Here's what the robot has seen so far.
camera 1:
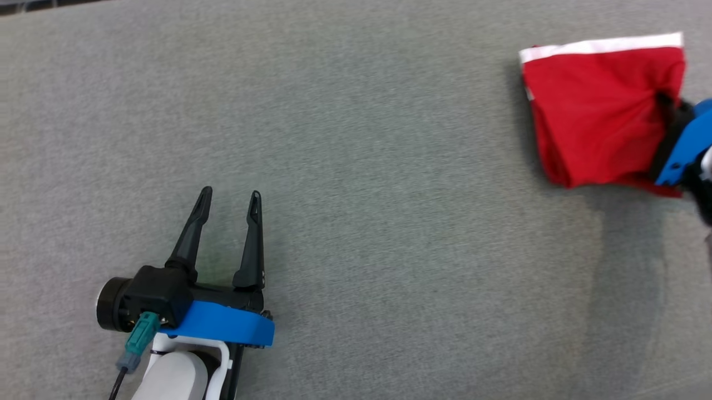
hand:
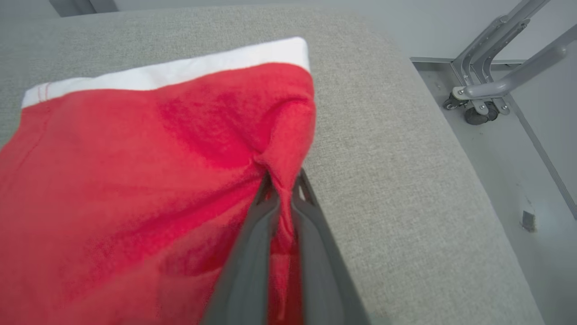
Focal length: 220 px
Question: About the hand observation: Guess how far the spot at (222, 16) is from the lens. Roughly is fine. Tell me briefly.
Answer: Close to 199 mm.

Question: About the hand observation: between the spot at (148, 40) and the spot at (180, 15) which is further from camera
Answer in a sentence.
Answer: I think the spot at (180, 15).

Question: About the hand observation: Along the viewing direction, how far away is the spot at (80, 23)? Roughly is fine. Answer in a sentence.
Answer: The camera is 178 mm from the spot at (80, 23).

